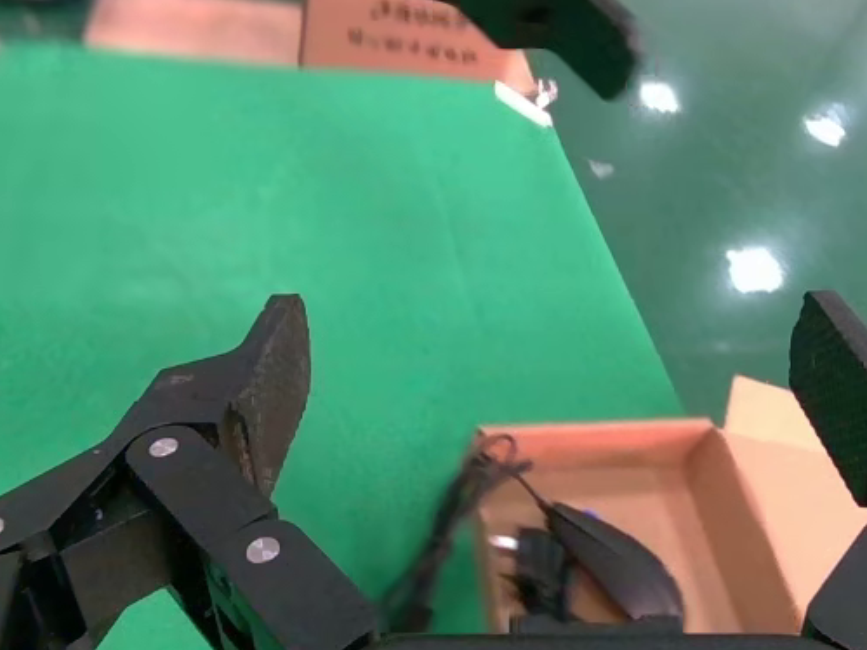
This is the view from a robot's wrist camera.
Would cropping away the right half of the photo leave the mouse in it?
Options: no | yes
no
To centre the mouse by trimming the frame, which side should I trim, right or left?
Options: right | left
left
